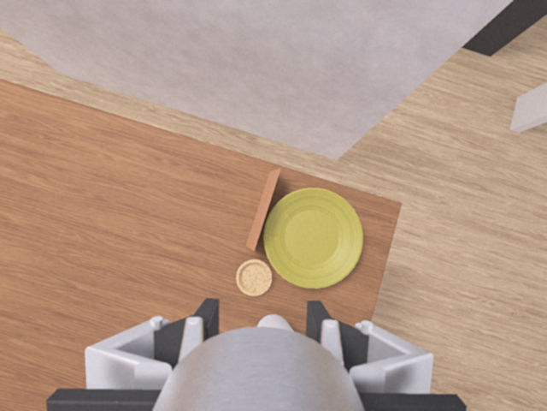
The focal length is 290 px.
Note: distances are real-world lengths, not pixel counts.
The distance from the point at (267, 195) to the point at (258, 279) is 15.3cm.
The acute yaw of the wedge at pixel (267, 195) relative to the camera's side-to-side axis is 72 deg.
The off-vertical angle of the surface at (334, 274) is 58 deg.
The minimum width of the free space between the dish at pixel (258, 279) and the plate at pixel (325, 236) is 1.5cm.
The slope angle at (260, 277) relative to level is 0 deg.
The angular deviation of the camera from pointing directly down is 5 deg.
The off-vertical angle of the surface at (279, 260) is 58 deg.
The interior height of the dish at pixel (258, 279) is 0.8cm.
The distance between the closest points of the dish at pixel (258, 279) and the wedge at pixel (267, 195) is 1.8cm.
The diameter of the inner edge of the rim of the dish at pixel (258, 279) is 5.4cm.
